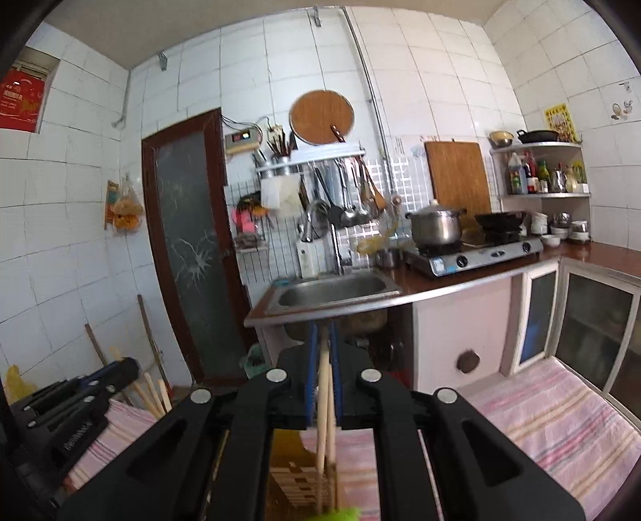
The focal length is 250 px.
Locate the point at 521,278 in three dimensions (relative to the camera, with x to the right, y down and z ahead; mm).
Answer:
(910, 69, 852)

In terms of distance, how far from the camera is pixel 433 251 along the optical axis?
1012 millimetres

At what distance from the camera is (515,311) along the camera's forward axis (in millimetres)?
907

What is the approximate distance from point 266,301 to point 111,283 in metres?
1.15

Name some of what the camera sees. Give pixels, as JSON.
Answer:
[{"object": "slatted wooden holder", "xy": [297, 481]}]

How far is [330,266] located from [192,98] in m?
1.46

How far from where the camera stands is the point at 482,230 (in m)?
1.23

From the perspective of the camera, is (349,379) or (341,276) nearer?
(349,379)

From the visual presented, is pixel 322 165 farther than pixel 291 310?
Yes

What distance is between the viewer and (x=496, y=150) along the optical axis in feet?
4.09

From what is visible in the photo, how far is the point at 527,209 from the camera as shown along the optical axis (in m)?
1.32

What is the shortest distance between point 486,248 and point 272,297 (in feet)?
3.24

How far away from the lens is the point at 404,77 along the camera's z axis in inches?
47.76

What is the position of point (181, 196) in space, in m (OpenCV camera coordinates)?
(-0.895, -0.426, 1.359)

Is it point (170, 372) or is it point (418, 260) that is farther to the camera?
point (170, 372)

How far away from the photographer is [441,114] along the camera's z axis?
1.26 metres

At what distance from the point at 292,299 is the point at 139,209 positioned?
4.124 ft

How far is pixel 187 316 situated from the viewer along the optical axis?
1.50 meters
